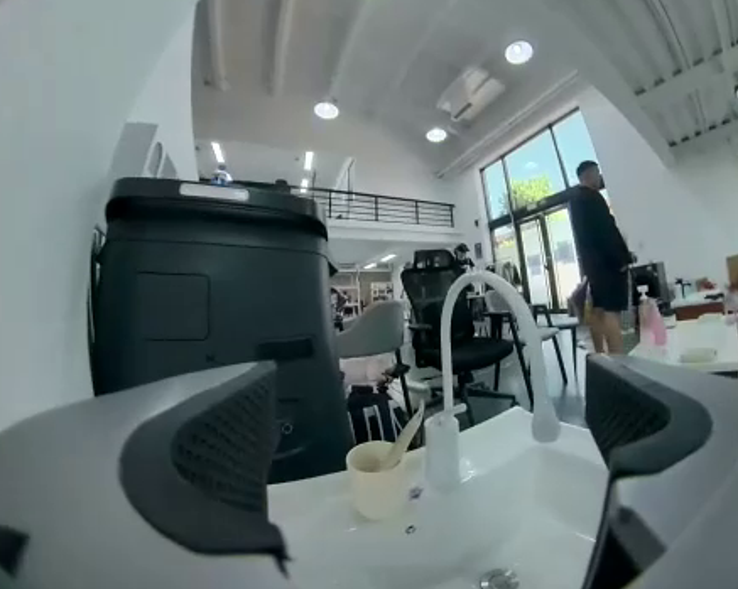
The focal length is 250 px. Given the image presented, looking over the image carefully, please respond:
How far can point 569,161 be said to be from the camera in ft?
11.87

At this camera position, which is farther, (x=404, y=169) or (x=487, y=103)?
(x=404, y=169)

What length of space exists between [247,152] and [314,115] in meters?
1.83

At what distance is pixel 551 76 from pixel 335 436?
6.03m

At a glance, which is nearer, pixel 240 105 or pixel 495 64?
pixel 495 64

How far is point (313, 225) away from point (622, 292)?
2032mm

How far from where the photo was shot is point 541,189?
4467mm

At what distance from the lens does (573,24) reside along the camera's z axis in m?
0.69

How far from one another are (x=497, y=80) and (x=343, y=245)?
5198mm

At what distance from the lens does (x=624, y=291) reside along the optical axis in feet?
4.14

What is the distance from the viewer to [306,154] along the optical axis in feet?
18.82

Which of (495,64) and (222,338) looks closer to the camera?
(222,338)

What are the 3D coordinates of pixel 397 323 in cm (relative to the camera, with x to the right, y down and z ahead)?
(15.3, 15.9, 140.9)

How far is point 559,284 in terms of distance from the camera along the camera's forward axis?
4492mm

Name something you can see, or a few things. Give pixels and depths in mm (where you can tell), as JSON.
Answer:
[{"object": "faucet", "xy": [444, 449], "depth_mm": 384}, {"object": "toothbrush", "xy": [402, 436], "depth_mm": 328}, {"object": "cup", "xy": [379, 480]}]

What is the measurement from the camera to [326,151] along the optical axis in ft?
18.61

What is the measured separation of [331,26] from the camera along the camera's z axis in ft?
10.82

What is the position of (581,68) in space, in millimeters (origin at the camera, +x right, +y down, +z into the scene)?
(1479, -1625, 955)
